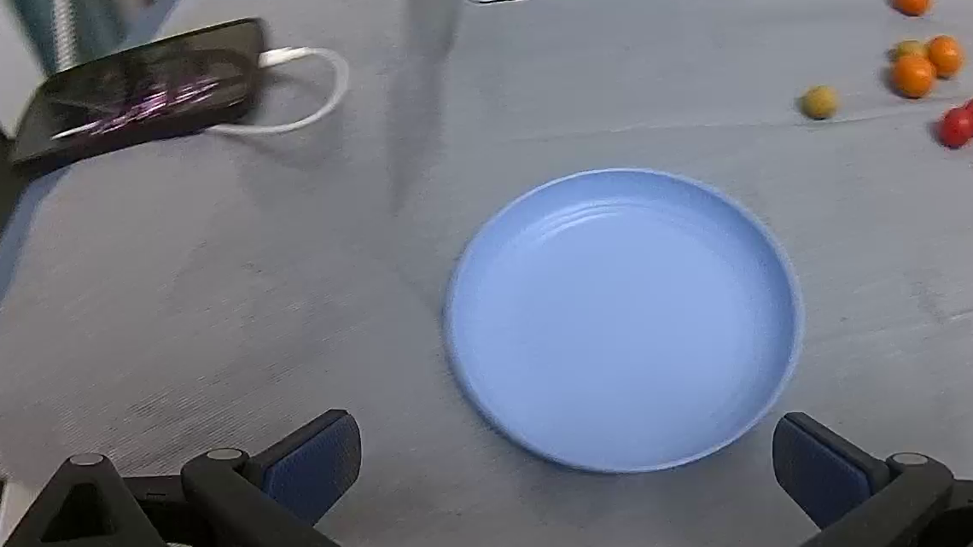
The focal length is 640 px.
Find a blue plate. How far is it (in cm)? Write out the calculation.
Position in the image: (624, 315)
Opposite edges: (446, 320), (801, 320)
Span in the image = 801 - 446 = 355 px
Real span ≈ 20.0 cm
Depth = focal length * real span / span in the image = 640 * 20.0 / 355 = 36.1 cm
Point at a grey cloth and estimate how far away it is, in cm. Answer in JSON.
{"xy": [202, 292], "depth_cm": 24.4}
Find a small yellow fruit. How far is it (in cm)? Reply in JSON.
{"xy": [818, 103], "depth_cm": 46.6}
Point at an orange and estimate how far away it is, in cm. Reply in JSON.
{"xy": [913, 72], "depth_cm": 46.4}
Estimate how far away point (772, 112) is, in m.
0.475
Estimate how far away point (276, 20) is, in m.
0.336
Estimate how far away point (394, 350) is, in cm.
31.6
